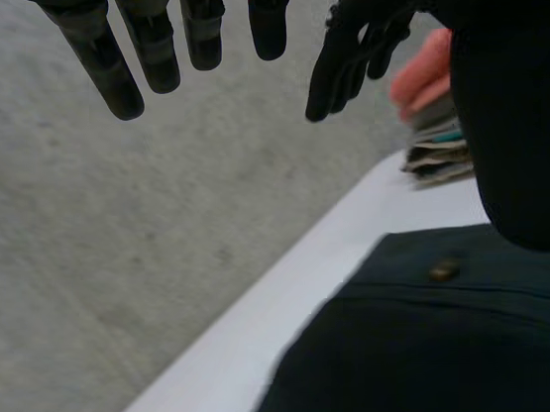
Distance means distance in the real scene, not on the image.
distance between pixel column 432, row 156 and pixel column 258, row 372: 34.8 cm
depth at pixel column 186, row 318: 59.3 cm
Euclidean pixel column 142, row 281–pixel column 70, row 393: 16.4 cm
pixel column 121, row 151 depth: 58.8 cm
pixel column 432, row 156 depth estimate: 51.3 cm
